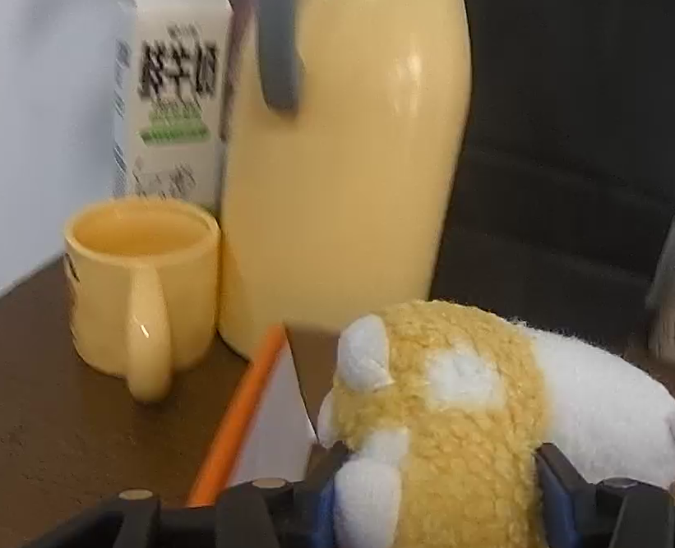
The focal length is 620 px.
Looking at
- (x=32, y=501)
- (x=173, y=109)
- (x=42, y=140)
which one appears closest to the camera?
(x=32, y=501)

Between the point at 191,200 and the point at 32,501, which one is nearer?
the point at 32,501

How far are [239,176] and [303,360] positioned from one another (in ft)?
0.379

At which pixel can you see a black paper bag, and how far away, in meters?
[584,103], 0.398 meters

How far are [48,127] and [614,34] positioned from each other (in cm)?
60.5

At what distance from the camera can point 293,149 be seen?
0.313 meters

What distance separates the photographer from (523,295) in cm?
45.7

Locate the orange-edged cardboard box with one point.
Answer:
[228,439]

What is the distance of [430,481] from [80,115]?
647mm

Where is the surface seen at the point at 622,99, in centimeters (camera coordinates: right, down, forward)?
(19.6, -12.6, 38.6)

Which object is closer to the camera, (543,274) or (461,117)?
(461,117)

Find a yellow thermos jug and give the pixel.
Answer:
[345,118]

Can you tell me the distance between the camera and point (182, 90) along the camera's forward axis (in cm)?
41.6

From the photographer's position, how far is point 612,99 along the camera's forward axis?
38.9 cm

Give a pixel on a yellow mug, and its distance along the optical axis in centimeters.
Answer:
(145, 282), 30.3 centimeters

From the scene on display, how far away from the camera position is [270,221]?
0.335m

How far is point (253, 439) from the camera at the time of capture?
8.83 inches

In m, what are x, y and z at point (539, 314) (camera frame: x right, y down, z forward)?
(0.156, 0.031, 0.458)

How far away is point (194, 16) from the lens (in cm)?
39.6

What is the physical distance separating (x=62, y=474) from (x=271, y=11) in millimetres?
236

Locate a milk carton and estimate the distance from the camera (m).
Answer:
(173, 78), 0.410 m

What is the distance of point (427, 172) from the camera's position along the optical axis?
1.107ft
